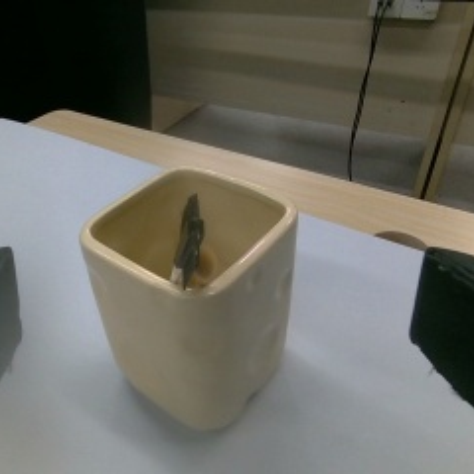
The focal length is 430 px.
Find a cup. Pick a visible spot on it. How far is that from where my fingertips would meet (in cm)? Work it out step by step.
Where the fingertips would meet: pixel (210, 260), depth ≈ 11.2 cm
Cup: pixel (196, 338), depth ≈ 17.5 cm
Ahead = object depth - fingertip depth = 17.5 - 11.2 = 6.3 cm
Right of the fingertips ≈ -0.1 cm
Down from the fingertips ≈ 3.6 cm
Straight-line distance = √(ahead² + right² + down²) = √(6.3² + (-0.1)² + 3.6²) = 7.3 cm
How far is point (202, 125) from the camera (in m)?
2.10
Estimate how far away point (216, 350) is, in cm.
18.3
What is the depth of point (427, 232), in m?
0.37
